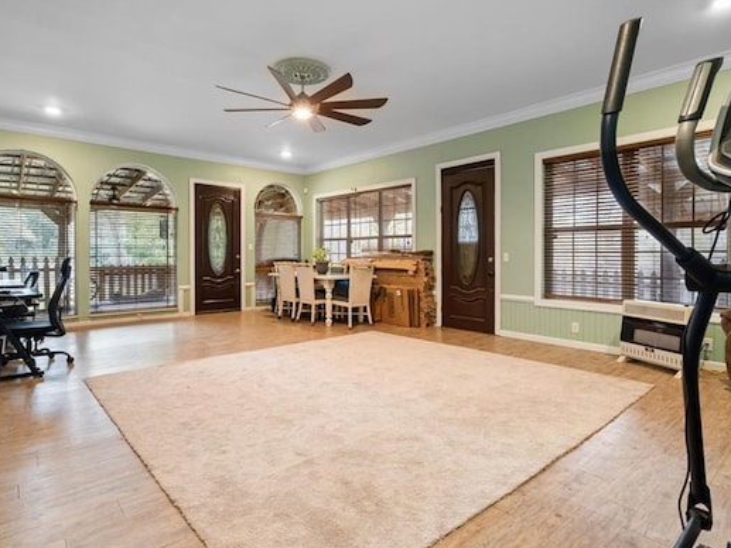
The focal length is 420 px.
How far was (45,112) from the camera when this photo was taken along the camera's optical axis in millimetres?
5039

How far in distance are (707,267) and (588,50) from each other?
133 inches

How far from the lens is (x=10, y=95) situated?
177 inches

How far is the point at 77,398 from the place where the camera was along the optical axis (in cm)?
299

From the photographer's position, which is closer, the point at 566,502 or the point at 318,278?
the point at 566,502

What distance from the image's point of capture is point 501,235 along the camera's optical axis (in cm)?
536

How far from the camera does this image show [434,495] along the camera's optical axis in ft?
5.98

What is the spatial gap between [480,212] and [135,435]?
465 centimetres

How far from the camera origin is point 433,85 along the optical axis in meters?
4.34

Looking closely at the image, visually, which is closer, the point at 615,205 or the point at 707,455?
the point at 707,455

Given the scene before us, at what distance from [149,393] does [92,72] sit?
10.3ft

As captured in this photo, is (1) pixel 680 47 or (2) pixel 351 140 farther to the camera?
(2) pixel 351 140

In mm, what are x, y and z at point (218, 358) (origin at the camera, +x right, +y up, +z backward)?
(-1450, -825, -4120)

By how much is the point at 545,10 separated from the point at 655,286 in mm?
2863

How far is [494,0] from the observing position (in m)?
2.89

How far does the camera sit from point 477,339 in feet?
16.8

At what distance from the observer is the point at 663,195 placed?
4.12 meters

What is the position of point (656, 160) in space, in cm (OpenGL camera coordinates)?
(287, 113, -416)

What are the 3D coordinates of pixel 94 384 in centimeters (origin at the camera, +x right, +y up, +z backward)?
(-213, -87, -327)

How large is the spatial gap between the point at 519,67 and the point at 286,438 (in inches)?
149

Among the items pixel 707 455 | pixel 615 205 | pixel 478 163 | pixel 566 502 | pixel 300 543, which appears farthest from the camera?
pixel 478 163

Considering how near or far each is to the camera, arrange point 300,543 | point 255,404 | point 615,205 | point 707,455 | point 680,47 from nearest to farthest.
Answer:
point 300,543, point 707,455, point 255,404, point 680,47, point 615,205

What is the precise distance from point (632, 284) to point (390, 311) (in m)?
3.08
